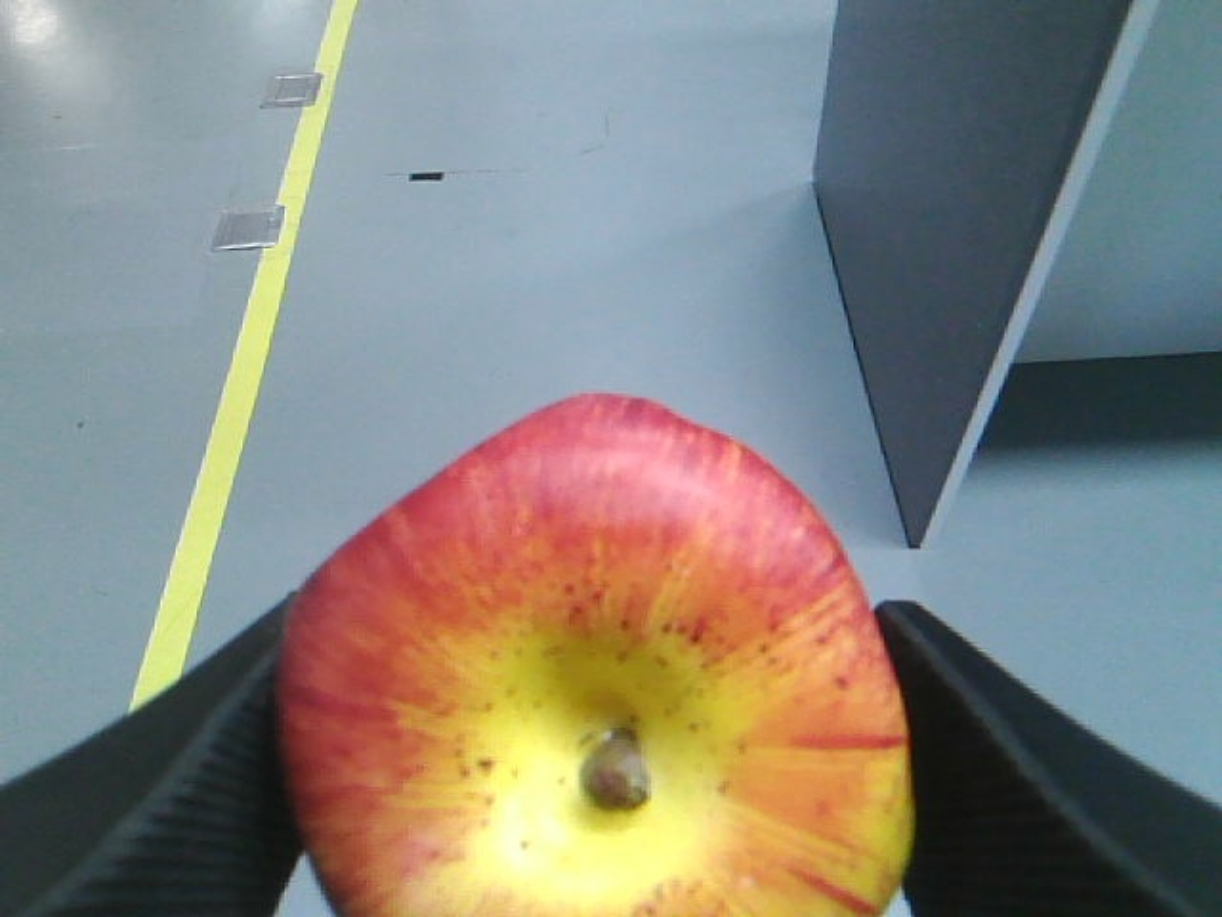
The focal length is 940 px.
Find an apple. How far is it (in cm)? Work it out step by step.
Pixel: (587, 682)
Endpoints: (283, 656), (886, 656)
Size in pixels = 886 - 283 = 603 px
True size ≈ 6.8 cm
Distance = focal length * true size / size in pixels = 940 * 6.8 / 603 = 10.6 cm
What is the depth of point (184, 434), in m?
1.439
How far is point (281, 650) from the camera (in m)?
0.108
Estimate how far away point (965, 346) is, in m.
1.028
